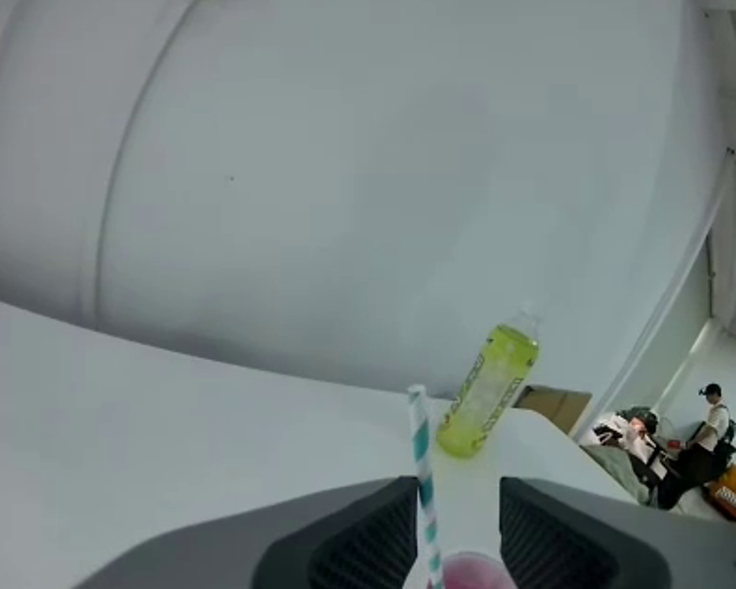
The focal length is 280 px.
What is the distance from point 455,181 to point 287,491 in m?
0.494

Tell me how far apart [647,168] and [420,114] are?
0.773 meters

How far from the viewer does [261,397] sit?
0.313m

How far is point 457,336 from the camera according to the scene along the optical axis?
1.938 ft

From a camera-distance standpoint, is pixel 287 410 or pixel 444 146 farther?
pixel 444 146

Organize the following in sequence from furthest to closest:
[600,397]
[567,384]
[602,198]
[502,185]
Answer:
[600,397] → [567,384] → [602,198] → [502,185]

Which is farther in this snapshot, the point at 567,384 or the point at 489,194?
the point at 567,384

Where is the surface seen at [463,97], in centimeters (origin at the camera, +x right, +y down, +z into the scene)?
(13.3, -33.1, 41.5)

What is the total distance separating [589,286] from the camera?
2.244 feet

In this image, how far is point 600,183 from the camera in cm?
55.1

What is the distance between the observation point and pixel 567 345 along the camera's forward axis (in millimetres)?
757

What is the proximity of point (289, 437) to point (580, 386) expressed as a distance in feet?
3.954

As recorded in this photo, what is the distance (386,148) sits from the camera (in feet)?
1.386

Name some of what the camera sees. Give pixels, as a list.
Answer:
- teal-and-white striped paper straw (425, 479)

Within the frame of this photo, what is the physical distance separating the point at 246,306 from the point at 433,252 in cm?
32.2

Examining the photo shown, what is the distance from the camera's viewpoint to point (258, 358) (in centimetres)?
47.9

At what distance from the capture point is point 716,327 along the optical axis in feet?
7.442

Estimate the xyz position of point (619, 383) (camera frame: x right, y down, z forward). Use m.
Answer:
(1.334, 0.440, 1.058)
